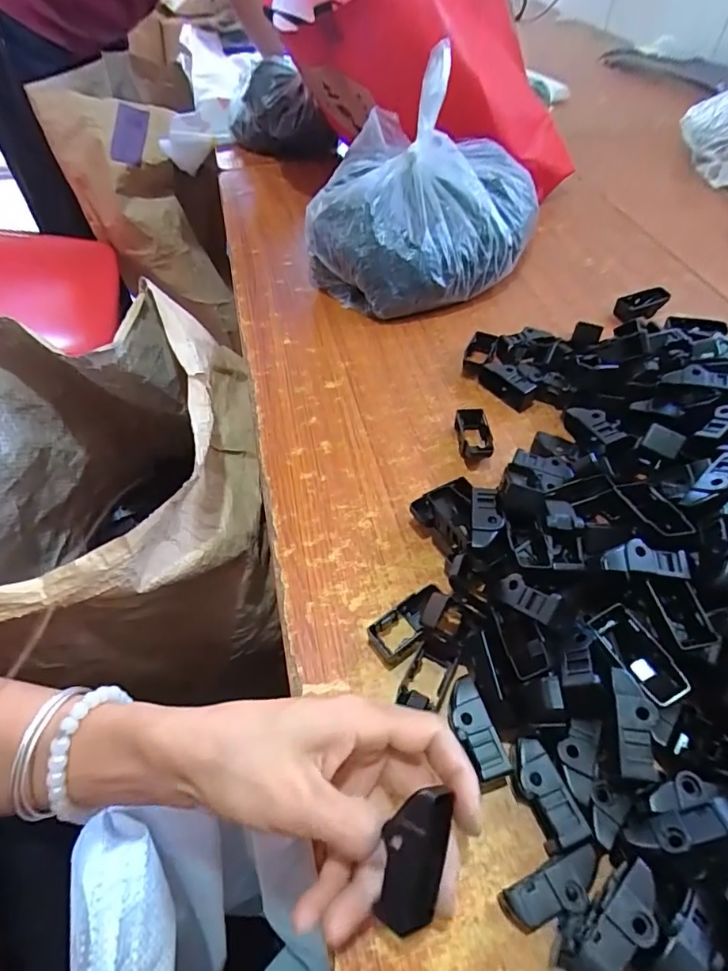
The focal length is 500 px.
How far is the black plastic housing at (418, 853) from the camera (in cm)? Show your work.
Endpoints: (426, 787), (401, 938)
True size ≈ 6.3 cm
Size in pixels = √((426 − 401)² + (938 − 787)²) = 153 px
Distance from the camera = focal length × true size / size in pixels = 500 × 6.3 / 153 = 20.6 cm
